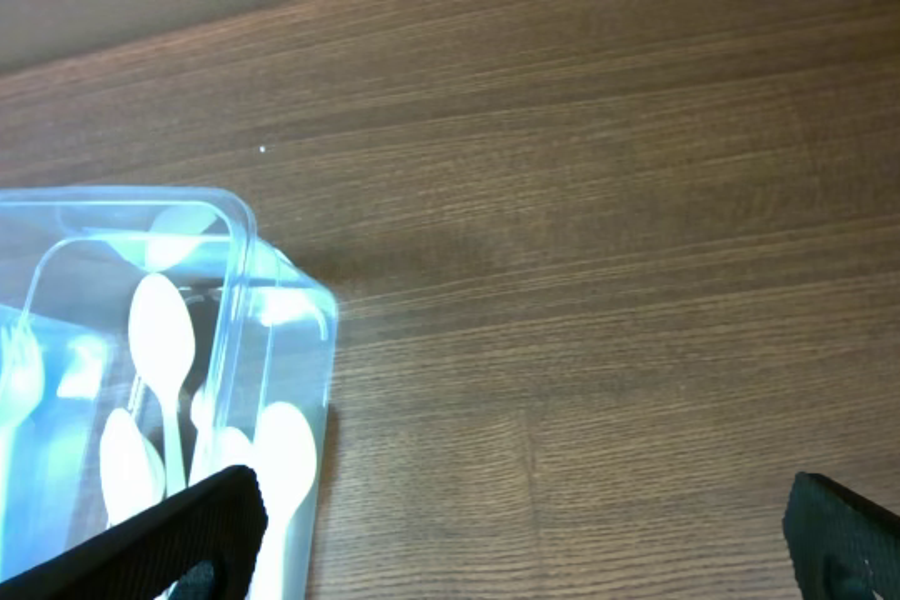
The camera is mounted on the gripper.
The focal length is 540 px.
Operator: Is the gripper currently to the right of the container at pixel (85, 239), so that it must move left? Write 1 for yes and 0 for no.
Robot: 1
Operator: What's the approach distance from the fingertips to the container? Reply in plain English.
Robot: I'd say 15.9 cm.
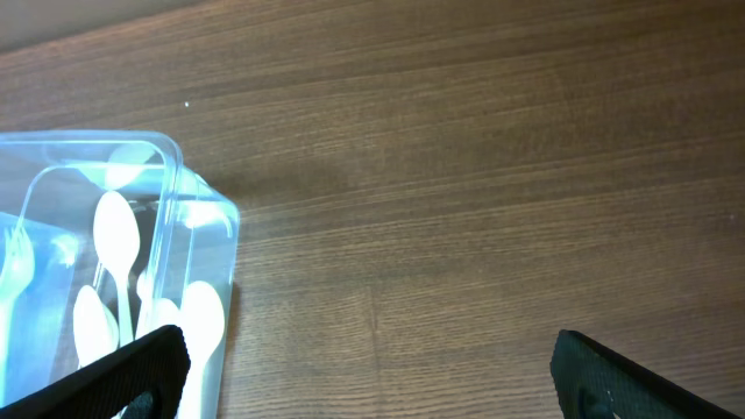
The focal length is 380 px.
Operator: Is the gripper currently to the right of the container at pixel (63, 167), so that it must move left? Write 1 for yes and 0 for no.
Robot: 1
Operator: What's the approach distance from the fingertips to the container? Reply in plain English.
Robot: I'd say 15.9 cm.
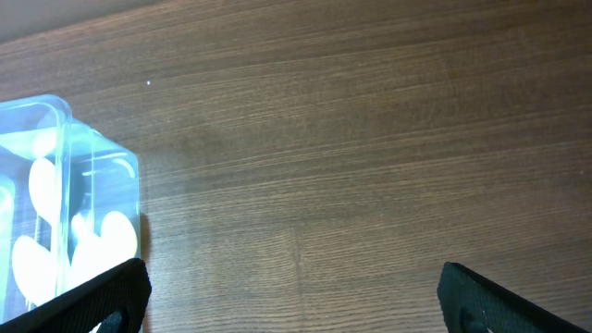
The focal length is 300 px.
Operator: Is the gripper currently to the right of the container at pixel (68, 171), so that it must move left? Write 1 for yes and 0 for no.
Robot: 1
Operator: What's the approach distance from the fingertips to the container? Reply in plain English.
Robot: I'd say 19.0 cm.
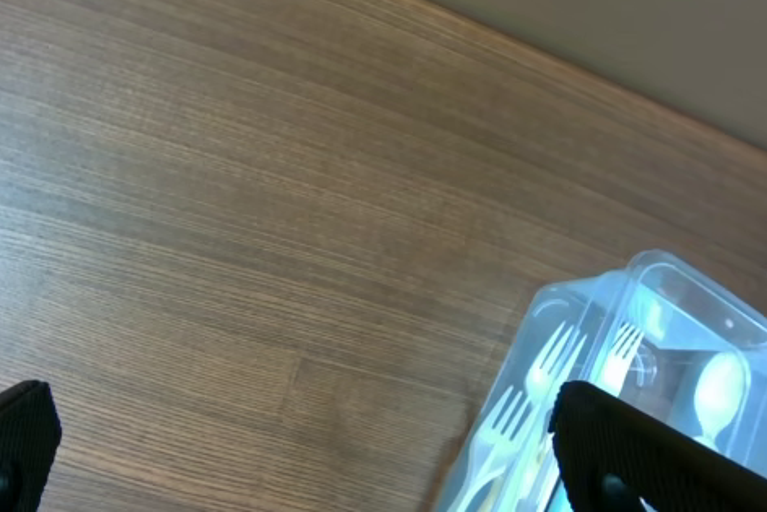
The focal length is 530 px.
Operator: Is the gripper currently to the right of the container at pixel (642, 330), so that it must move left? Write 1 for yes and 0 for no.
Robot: 0
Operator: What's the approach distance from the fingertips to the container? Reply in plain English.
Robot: I'd say 24.0 cm.
